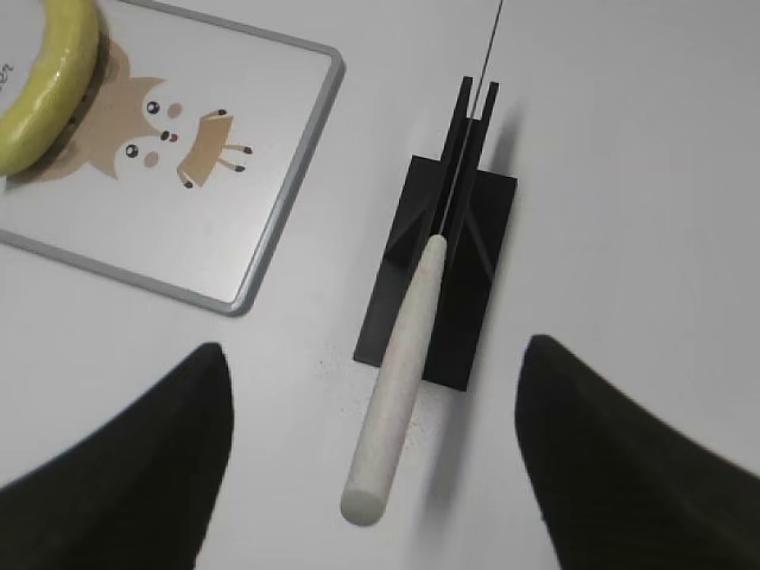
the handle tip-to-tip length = 0.129 metres
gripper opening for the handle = 0.018 metres
